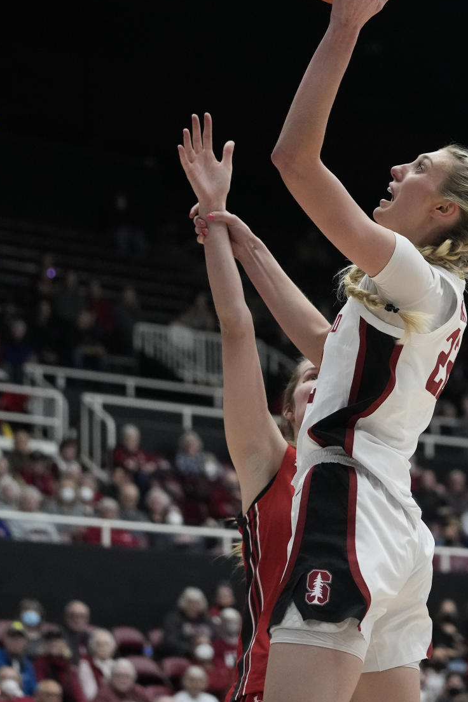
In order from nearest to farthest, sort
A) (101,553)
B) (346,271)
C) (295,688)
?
(295,688) → (346,271) → (101,553)

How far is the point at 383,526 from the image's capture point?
2.80 m

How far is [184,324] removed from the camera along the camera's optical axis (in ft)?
55.4

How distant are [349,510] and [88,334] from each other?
1300 centimetres

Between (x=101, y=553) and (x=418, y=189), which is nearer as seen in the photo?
(x=418, y=189)

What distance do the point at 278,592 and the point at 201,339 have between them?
44.5 feet

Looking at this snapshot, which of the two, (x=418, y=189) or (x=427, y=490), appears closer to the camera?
(x=418, y=189)

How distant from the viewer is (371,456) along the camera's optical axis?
2861 millimetres

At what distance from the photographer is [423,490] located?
542 inches

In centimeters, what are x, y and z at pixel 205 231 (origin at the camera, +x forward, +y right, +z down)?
(374, -9, -36)

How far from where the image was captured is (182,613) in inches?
401

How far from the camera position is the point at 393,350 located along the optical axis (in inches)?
114

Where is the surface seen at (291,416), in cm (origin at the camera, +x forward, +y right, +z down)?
(390, 18, 21)

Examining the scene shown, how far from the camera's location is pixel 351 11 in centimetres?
283

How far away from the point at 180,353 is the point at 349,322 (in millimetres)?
13646

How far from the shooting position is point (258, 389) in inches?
142

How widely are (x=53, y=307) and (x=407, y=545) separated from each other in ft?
43.4

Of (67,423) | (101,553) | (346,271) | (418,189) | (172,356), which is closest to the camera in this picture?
(418,189)

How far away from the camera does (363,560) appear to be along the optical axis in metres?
2.72

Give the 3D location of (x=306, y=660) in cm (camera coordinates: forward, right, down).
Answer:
(264, 15, 66)

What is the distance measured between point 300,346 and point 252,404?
24cm

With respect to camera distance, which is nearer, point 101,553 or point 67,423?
point 101,553

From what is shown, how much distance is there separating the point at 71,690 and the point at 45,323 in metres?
7.20
